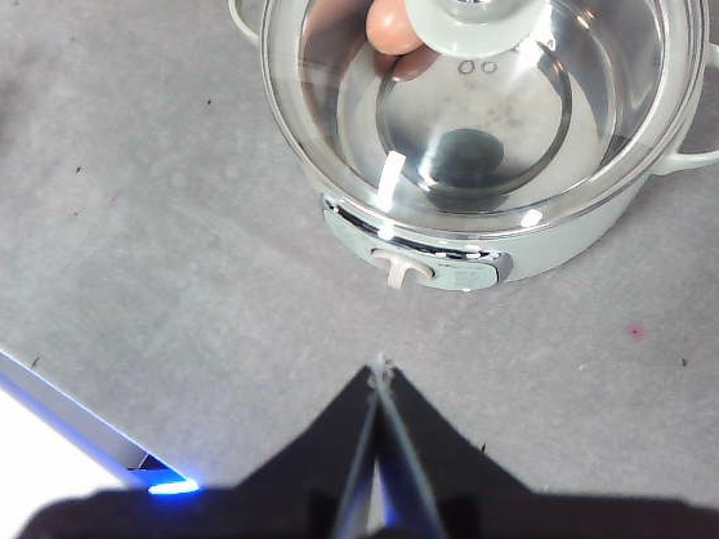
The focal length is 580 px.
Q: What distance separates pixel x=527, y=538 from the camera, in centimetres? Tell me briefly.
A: Pixel x=527, y=538 appears at a camera distance of 5cm.
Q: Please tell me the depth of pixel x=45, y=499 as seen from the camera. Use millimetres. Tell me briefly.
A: Looking through the camera, pixel x=45, y=499 is about 449mm away.
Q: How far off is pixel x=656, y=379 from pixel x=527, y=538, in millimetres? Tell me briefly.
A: The 3D distance between pixel x=527, y=538 and pixel x=656, y=379 comes to 385mm.
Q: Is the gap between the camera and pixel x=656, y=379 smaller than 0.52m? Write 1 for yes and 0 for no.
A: 1
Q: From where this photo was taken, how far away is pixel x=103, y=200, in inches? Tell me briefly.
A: In this image, the depth of pixel x=103, y=200 is roughly 19in.
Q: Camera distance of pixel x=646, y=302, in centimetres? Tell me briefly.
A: Pixel x=646, y=302 is at a depth of 40cm.
